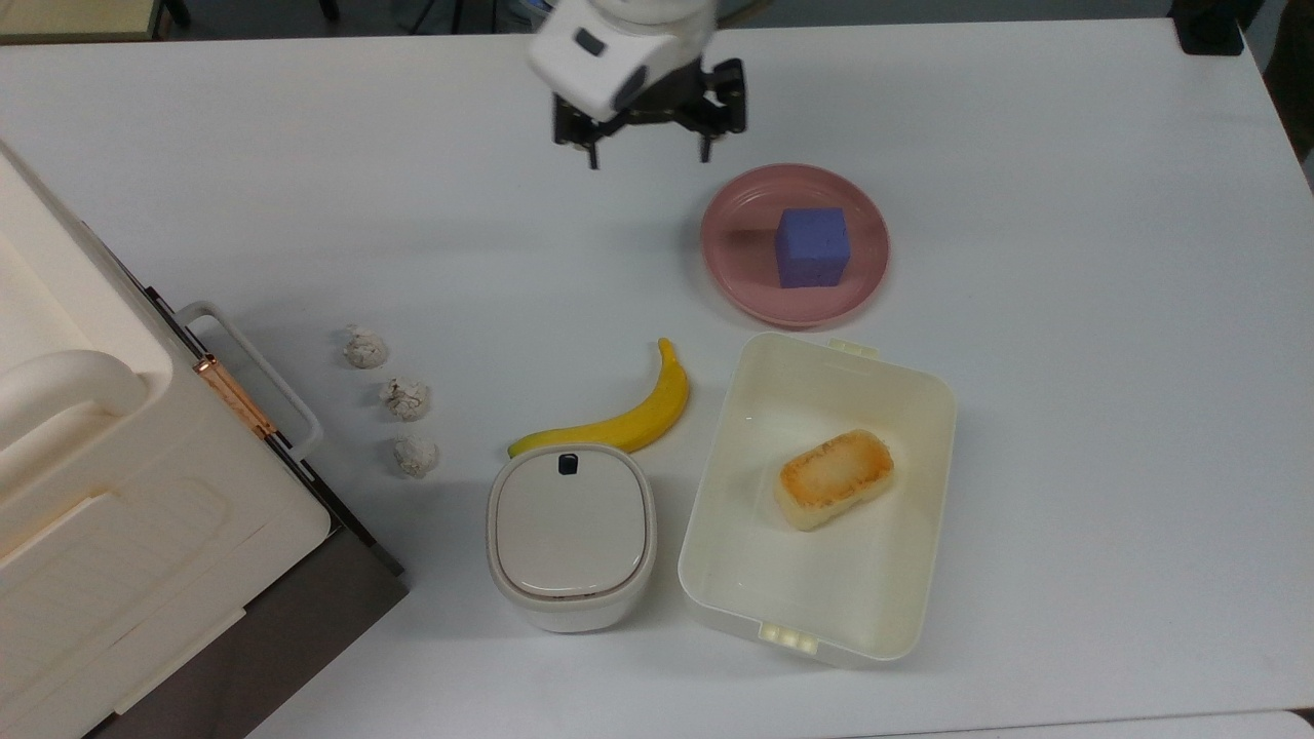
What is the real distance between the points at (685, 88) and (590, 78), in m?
0.098
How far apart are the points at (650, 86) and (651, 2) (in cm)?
8.8
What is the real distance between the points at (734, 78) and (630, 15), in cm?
14.6
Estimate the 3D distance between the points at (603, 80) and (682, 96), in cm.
9.9
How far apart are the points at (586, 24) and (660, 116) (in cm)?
14.4
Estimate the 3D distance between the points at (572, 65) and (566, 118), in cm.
12.9
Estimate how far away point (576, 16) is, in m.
0.564
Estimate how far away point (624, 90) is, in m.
0.574
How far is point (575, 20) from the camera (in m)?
0.564
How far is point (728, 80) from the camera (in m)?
0.672
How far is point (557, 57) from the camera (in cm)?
56.3
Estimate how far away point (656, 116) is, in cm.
69.6
